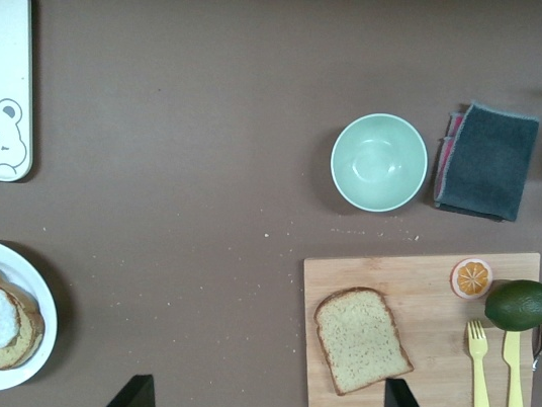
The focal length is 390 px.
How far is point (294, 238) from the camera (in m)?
0.554
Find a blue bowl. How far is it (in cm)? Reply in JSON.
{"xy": [378, 162], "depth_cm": 52.4}
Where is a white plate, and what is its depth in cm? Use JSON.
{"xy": [18, 272], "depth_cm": 54.8}
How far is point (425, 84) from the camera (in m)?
0.522
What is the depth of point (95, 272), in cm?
56.8
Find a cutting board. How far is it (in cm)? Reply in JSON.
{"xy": [432, 316], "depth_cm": 55.2}
